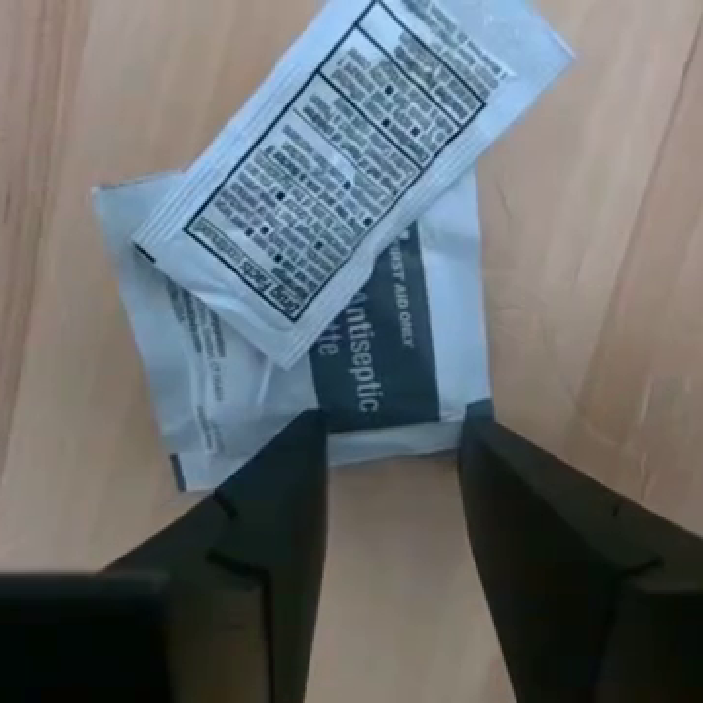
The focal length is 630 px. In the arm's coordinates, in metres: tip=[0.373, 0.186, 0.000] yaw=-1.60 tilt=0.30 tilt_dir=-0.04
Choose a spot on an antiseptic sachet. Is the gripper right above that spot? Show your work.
Antiseptic sachet: pixel (301, 332)
Where the gripper would land: (400, 461)
Offset right in the picture ≈ -0.017 m
Offset up in the picture ≈ 0.022 m
Picture right, in the arm's axes = (cos(yaw), sin(yaw)) = (cos(-1.60), sin(-1.60)) = (-0.029, -1.000)
Picture up, in the arm's axes = (-sin(yaw), cos(yaw)) = (1.000, -0.029)
Move = offset right · picture right + offset up · picture up = -0.017 · (-0.029, -1.000) + 0.022 · (1.000, -0.029) = (0.022, 0.016) m
Target = tip + move = (0.373, 0.186) + (0.022, 0.016) = (0.395, 0.202) m
Distance to move = √(0.022² + 0.016²) = 0.027 m
Lined up (within 0.02 m)? 0.027 ≥ 0.02, so no
